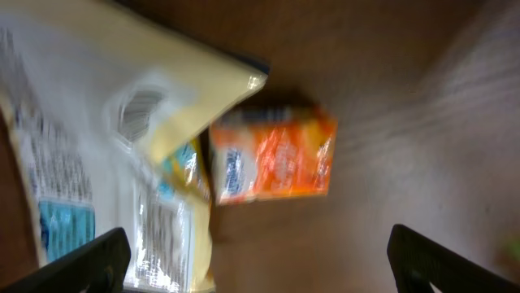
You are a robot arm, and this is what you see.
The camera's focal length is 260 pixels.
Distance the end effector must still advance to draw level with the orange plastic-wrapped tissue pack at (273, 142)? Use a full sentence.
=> Projected onto the approach axis, the distance from the fingertips to the orange plastic-wrapped tissue pack at (273, 142) comes to 6.6 cm.
